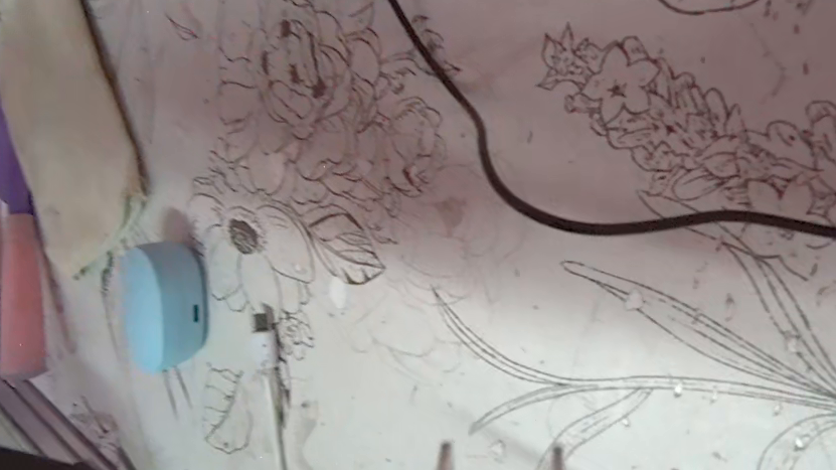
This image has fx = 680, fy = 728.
* **the teal charger at x=164, y=281 long side:** 0.055 meters
* **the teal charger at x=164, y=281 est. width:** 0.039 meters
